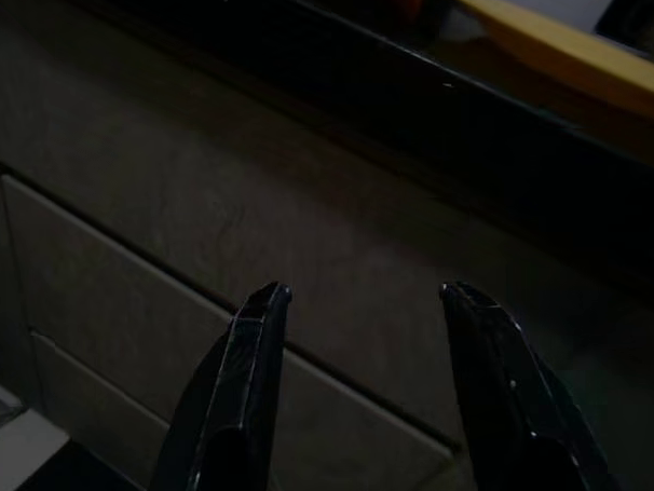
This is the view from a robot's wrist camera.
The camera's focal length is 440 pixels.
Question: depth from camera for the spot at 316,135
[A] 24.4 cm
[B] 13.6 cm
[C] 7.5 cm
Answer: A

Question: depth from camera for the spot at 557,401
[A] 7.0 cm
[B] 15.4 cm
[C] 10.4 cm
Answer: A

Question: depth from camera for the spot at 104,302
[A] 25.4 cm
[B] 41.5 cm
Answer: B

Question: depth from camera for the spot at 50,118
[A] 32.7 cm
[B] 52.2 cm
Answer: A

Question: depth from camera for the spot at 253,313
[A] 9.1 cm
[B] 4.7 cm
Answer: A

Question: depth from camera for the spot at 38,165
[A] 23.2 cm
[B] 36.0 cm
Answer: B

